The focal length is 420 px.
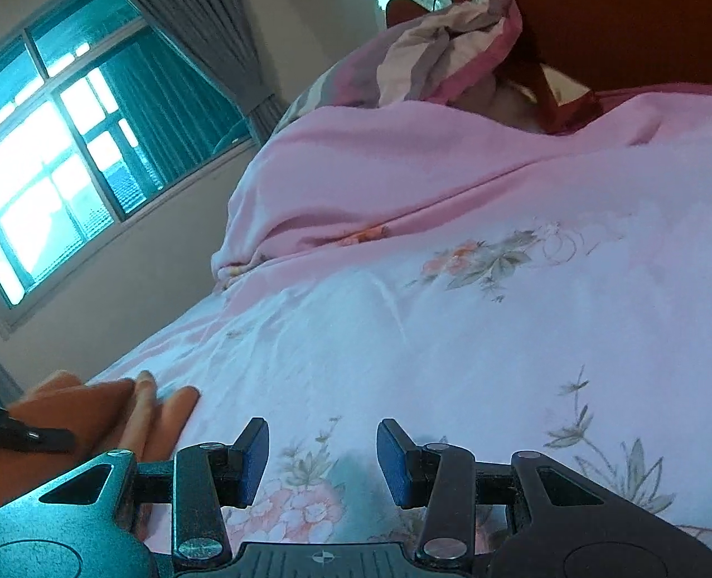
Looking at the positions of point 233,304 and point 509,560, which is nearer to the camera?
point 509,560

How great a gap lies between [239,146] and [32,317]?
128.6cm

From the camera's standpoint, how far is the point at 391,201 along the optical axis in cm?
49.5

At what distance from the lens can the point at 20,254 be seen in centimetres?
157.3

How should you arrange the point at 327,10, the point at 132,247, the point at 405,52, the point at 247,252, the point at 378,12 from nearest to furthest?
the point at 405,52
the point at 247,252
the point at 378,12
the point at 327,10
the point at 132,247

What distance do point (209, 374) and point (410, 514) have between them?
1.001ft

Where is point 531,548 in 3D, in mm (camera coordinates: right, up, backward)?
(29, -39, -51)

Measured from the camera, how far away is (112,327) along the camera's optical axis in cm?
162.5

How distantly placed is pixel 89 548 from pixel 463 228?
0.397 m

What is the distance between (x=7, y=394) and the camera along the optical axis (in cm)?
144.0

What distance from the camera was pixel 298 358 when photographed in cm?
31.1

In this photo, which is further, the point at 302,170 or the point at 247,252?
the point at 247,252

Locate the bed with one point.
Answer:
(519,362)

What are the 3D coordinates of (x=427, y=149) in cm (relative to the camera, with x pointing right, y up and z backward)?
(9.2, 17.8, -50.1)

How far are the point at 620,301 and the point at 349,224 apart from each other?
0.392 m

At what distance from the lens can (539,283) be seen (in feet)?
0.724

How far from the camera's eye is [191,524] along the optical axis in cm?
5.8

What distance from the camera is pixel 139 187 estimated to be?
5.586ft
